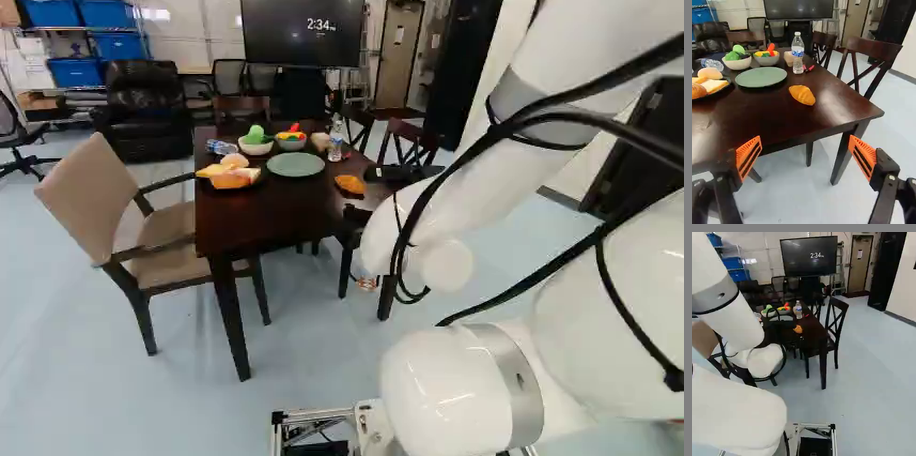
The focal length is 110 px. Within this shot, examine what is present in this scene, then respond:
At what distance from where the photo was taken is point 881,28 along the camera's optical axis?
2592mm

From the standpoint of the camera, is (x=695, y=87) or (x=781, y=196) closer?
(x=695, y=87)

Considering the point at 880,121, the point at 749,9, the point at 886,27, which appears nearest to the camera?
the point at 880,121

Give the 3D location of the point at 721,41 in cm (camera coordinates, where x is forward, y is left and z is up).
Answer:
(239.5, 174.3, 148.6)

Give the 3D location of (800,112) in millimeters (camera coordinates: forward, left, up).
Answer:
(379, 13, -1)

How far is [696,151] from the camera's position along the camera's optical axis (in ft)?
0.872

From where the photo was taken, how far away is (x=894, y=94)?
1.843 metres

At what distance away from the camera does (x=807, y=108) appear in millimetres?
392

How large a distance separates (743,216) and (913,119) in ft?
6.570

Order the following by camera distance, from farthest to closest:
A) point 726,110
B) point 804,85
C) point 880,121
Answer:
point 880,121 → point 804,85 → point 726,110

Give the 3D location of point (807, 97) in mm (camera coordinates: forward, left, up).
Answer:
(395, -11, 52)

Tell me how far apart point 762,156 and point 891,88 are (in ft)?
7.667

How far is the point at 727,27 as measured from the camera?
2399 mm

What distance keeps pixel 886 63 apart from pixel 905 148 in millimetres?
952

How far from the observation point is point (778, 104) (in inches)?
16.49

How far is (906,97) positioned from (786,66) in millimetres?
2045

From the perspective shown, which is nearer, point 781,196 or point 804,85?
point 804,85

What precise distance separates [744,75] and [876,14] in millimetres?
5807

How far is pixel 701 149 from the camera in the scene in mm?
271

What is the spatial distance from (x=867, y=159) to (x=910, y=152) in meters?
1.330

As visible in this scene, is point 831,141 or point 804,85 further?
point 831,141

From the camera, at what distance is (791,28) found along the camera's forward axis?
111.62 inches

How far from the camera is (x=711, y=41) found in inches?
93.03
